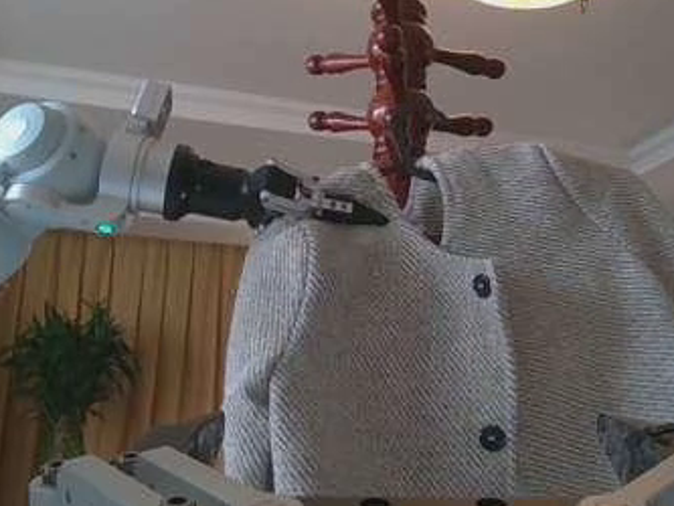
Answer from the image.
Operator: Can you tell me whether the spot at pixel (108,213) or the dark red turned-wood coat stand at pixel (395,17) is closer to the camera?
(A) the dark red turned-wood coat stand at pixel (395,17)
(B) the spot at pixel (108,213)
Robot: B
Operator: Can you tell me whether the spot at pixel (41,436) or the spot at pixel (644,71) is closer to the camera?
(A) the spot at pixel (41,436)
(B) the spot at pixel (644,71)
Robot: B
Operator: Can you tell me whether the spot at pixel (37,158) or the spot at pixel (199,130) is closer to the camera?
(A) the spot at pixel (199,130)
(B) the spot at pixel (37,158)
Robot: B
